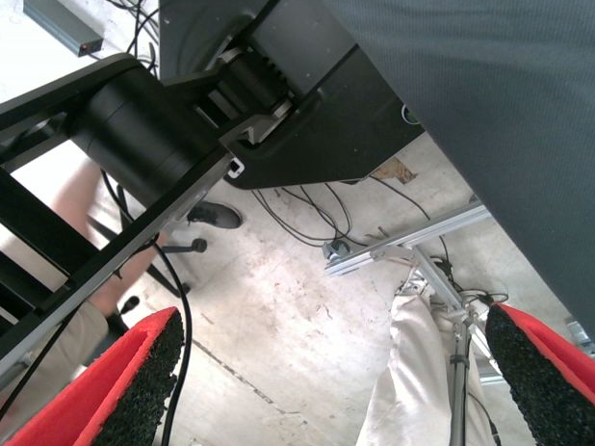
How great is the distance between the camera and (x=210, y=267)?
6.114 feet

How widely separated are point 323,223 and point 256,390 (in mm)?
1619

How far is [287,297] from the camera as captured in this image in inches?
70.26

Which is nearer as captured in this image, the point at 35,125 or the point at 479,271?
the point at 35,125

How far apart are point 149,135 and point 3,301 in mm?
207

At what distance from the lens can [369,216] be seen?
4.340ft

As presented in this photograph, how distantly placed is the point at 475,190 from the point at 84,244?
12.26 inches

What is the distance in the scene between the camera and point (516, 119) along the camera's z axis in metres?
0.15

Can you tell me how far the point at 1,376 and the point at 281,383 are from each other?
2265 millimetres

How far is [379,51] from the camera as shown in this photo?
0.16 metres

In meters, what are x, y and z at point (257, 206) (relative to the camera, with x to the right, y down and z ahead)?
(-0.160, -0.065, 1.504)

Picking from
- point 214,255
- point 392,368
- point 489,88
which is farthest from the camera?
point 214,255

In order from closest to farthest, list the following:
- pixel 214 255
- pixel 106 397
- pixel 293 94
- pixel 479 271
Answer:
1. pixel 106 397
2. pixel 293 94
3. pixel 479 271
4. pixel 214 255

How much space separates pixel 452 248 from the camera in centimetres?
127.2

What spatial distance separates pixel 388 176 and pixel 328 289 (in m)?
0.65

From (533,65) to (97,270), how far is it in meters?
0.33

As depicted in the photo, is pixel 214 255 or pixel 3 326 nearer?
pixel 3 326

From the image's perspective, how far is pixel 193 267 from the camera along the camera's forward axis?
1920mm

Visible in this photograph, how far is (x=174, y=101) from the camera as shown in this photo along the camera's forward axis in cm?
44.1

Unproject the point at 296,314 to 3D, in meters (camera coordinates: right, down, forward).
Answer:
(-0.007, 0.457, 1.846)

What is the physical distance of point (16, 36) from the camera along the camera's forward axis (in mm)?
1367

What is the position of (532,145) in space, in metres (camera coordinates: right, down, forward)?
(0.099, -0.032, 0.153)

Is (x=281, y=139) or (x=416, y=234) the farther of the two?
(x=416, y=234)
